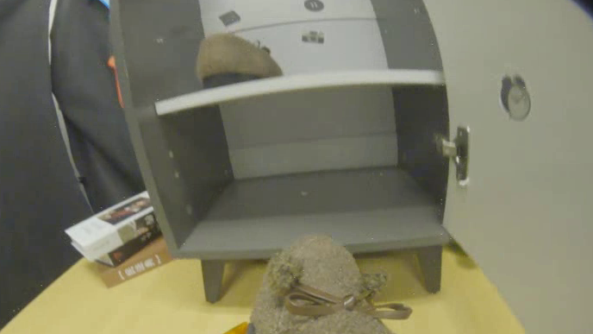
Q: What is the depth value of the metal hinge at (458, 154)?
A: Seen from the camera, the metal hinge at (458, 154) lies at a depth of 248 mm.
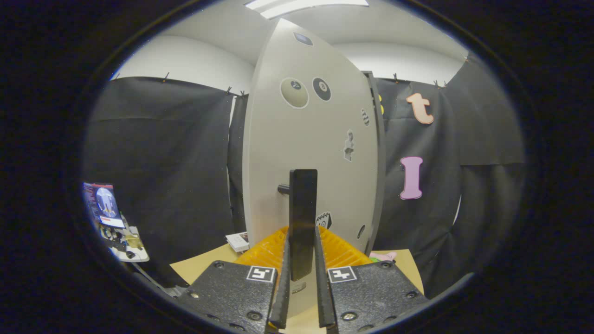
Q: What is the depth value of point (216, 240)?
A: Seen from the camera, point (216, 240) lies at a depth of 1024 mm.
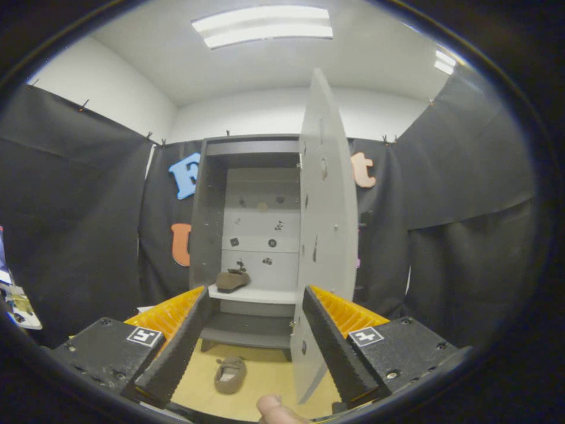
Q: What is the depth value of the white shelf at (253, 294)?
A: Seen from the camera, the white shelf at (253, 294) lies at a depth of 617 mm.
